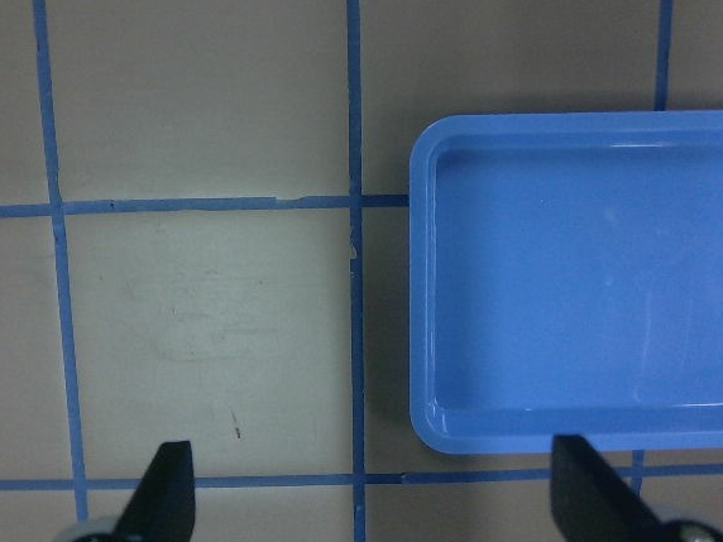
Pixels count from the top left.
Would the gripper still be short of the tray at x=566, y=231 after advancing 20 centimeters in the direction it points? Reply YES or NO.
Answer: YES.
Give me the side offset to the tray, measured from the fingertips.
Answer: 16.7 centimeters right.
Using the camera on my hand, how far up or down is the tray from where I point?
Answer: 3.5 centimeters up.
